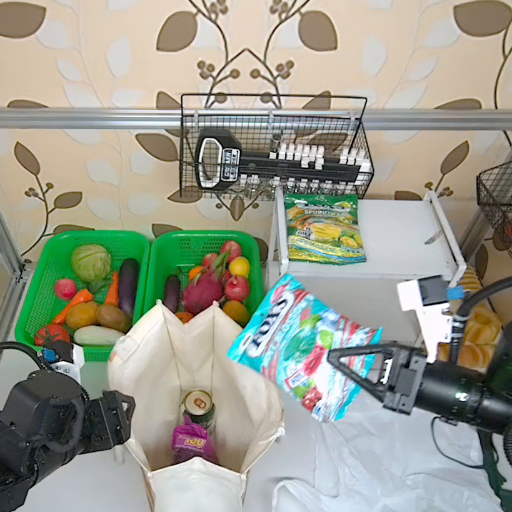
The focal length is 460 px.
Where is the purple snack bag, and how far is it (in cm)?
(189, 440), 78.3 cm
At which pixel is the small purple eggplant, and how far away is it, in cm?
(172, 288), 113.4 cm
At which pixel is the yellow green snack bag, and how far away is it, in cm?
(327, 229), 77.9 cm
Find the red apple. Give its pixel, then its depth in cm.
(232, 283), 109.4 cm
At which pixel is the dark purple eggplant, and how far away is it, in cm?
(129, 271), 114.8 cm
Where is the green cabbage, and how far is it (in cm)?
(92, 262), 113.0 cm
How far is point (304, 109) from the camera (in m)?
0.933
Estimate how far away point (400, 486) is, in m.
0.853
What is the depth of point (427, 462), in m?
0.880
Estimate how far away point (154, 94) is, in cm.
91.6
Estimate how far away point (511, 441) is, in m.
0.417
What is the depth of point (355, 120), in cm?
91.3
